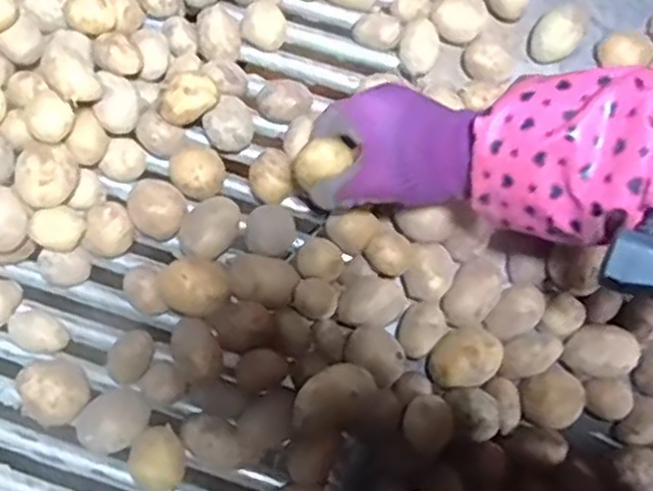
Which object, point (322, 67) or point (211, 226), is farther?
point (322, 67)

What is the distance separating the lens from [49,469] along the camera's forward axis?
550 millimetres

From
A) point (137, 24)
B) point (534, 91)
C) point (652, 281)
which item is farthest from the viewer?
point (137, 24)

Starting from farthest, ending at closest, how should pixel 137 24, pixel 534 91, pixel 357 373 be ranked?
pixel 137 24 > pixel 357 373 > pixel 534 91

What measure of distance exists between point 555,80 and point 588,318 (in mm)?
232

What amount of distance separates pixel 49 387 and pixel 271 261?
0.191 m

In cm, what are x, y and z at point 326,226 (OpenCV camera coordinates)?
(-0.1, -1.6, 60.4)

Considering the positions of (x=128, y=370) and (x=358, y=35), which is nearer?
(x=128, y=370)

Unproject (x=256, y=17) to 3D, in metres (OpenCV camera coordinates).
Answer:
(-0.062, -0.200, 0.625)

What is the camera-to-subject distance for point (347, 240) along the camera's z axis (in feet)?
1.967

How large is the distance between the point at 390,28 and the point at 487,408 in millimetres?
331

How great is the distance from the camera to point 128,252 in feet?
1.948

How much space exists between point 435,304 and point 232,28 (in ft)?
0.964

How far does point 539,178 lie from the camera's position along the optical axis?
0.438m

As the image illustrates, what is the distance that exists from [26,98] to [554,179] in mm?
398

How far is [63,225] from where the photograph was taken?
1.788 feet

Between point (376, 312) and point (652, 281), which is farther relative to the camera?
point (376, 312)

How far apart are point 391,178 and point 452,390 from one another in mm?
169

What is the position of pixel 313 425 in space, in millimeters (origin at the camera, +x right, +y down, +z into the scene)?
(-11, 132, 539)

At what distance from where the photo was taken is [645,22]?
0.700m

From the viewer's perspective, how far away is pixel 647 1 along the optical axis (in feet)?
2.313

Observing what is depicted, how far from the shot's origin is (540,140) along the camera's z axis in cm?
43.2

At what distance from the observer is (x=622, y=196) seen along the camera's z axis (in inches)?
16.33
